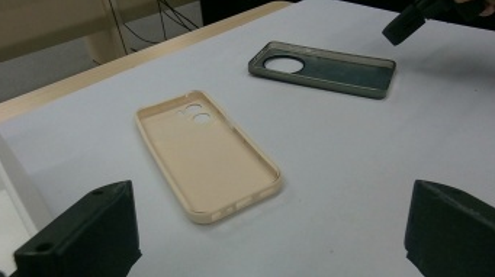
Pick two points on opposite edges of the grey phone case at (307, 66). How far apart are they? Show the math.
Real span ≈ 17.3 cm
Endpoints: (252, 57), (391, 80)
Span in pixels = sqrt((391 - 252)^2 + (80 - 57)^2) = 141 px
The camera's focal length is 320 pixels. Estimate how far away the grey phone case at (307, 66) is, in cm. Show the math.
Depth = focal length * real span / span in pixels = 320 * 17.3 / 141 = 39.3 cm
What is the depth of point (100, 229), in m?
0.073
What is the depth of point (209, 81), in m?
0.388
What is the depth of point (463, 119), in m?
0.311
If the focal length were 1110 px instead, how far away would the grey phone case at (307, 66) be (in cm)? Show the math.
Depth = focal length * real span / span in pixels = 1110 * 17.3 / 141 = 136.2 cm
